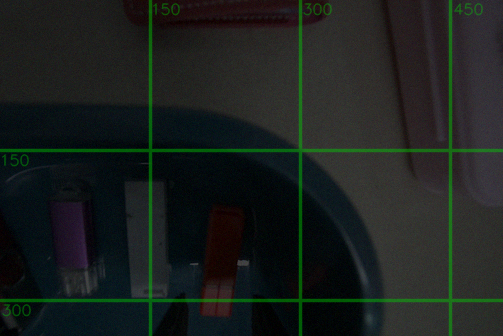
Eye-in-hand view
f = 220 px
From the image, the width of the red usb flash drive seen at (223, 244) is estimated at 15 mm.
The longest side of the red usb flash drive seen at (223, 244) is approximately 53 mm.
